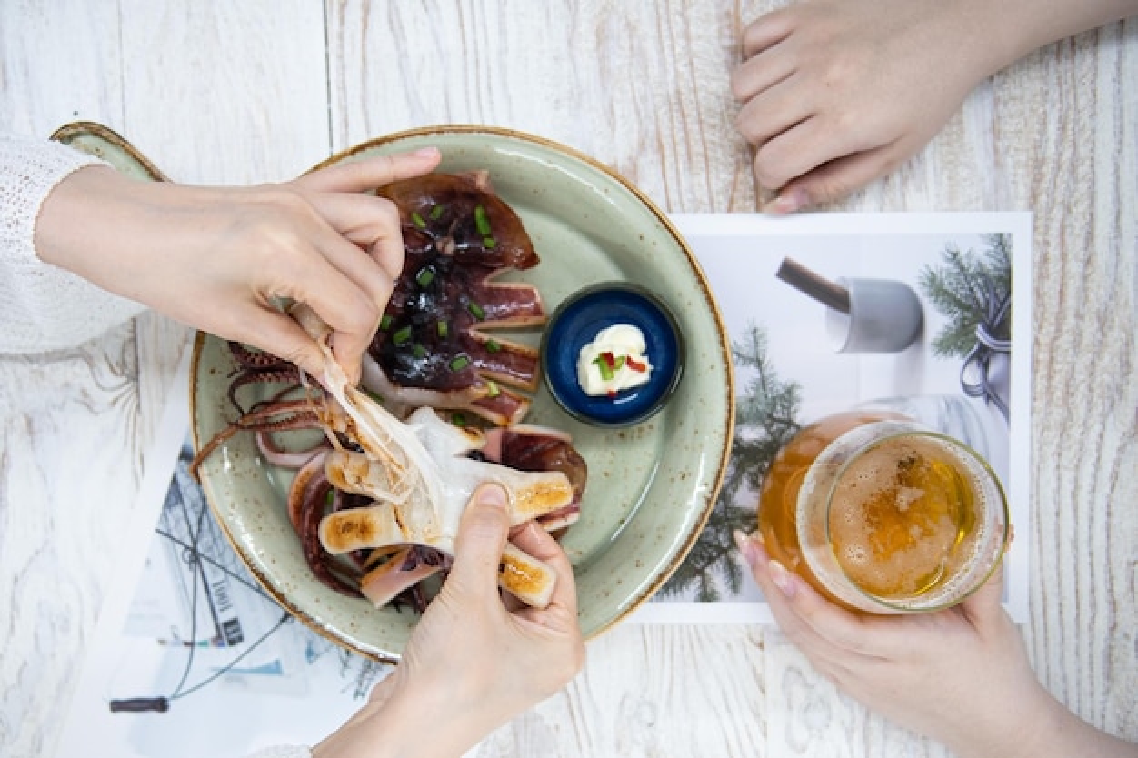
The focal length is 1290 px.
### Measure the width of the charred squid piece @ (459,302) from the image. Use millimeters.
Around 74 mm, I'd say.

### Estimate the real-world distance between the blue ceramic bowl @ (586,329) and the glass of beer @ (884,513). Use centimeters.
They're about 16.6 cm apart.

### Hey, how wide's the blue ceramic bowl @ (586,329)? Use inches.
Around 2.7 in, I'd say.

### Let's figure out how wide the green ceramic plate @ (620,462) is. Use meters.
Looks like 0.256 m.

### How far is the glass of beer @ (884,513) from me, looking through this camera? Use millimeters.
That's 579 mm.

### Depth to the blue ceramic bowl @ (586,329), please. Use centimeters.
Estimated at 63.1 cm.

